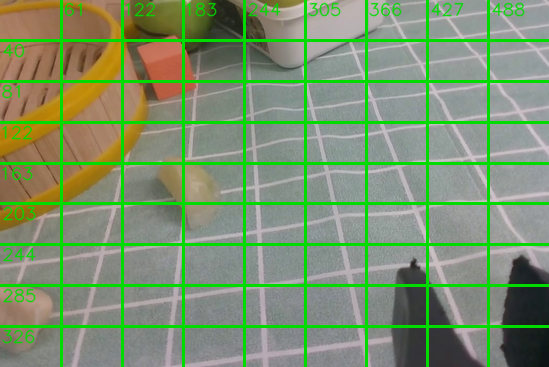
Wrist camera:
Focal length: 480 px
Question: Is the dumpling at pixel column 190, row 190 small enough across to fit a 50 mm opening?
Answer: Yep.

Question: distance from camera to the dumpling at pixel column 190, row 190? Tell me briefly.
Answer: Somewhere near 302 mm.

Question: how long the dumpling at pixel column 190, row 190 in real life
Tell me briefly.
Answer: close to 50 mm

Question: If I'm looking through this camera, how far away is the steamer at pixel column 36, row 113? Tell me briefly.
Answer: Roughly 297 mm from the viewpoint.

